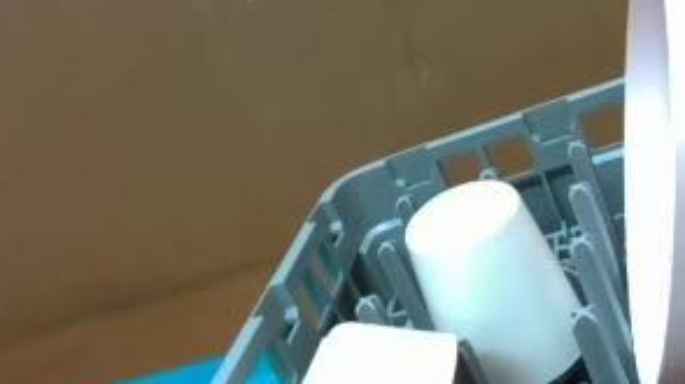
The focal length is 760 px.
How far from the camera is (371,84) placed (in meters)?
0.617

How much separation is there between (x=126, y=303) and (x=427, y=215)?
0.529m

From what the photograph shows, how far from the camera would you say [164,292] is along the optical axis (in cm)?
78.2

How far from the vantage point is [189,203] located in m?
0.727

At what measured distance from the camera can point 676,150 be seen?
198mm

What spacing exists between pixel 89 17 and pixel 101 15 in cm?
1.1

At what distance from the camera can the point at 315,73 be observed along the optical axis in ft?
2.058

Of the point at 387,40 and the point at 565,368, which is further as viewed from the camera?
the point at 387,40

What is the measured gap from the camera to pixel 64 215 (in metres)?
0.776

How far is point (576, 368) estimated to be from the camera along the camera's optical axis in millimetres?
340

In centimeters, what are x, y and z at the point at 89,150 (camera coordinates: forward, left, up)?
(73.0, 22.4, 3.7)

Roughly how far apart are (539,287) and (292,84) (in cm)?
36.1

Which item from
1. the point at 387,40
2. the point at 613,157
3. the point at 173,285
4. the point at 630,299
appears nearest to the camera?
the point at 630,299

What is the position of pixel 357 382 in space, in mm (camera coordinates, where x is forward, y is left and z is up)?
(272, -6, -69)

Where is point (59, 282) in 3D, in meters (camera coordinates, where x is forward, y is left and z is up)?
(0.823, 0.284, -0.094)

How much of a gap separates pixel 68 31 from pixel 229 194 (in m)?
0.187

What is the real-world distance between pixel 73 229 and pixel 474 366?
0.589 m

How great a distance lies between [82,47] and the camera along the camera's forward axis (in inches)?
26.71

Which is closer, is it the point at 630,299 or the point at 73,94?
the point at 630,299

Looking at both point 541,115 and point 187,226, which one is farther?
point 187,226

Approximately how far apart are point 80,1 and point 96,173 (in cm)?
16.2

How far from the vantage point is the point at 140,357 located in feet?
2.177

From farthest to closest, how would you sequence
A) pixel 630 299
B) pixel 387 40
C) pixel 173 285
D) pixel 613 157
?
pixel 173 285 → pixel 387 40 → pixel 613 157 → pixel 630 299
